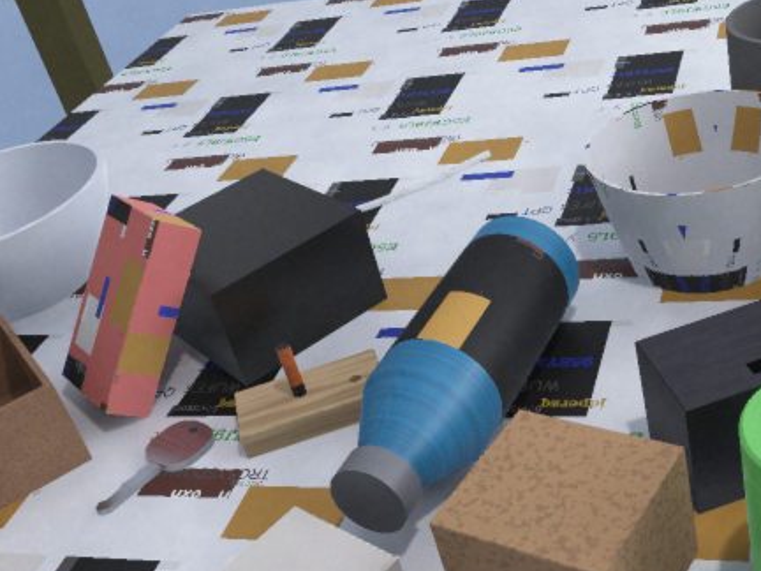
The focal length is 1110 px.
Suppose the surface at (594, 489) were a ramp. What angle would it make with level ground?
about 0°
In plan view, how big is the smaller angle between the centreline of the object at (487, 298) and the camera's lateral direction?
about 62°
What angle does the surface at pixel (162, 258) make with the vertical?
about 0°
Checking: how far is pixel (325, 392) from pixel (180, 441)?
about 6.7 cm
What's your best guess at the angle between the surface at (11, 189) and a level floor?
about 66°
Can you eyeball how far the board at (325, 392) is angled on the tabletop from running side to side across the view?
about 10°
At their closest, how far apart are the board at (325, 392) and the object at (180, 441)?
about 1.3 cm
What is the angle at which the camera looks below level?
about 30°
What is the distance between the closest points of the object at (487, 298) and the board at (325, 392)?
about 1.3 cm
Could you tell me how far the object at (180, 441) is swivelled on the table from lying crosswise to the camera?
about 48°
